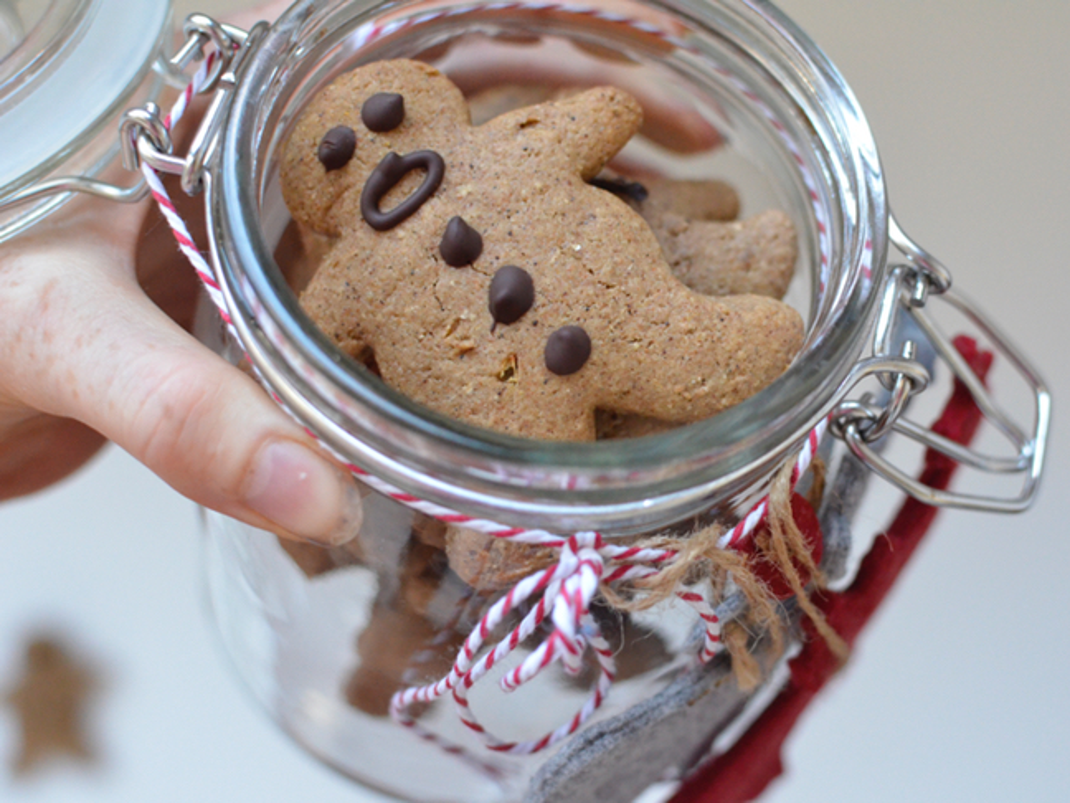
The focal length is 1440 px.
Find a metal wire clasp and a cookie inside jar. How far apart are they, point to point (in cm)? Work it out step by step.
Metal wire clasp: pixel (913, 380), depth ~ 21.2 cm
Cookie inside jar: pixel (544, 237), depth ~ 19.8 cm
Difference in the image plane ~ 5.8 cm
Depth difference = 21.2 - 19.8 = 1.4 cm
Straight-line distance = sqrt(difference in the image plane**2 + depth difference**2) = sqrt(5.8**2 + 1.4**2) = 6.0 cm
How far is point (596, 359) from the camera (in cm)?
19.4
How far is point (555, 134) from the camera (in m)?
0.206
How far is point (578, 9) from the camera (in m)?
0.248
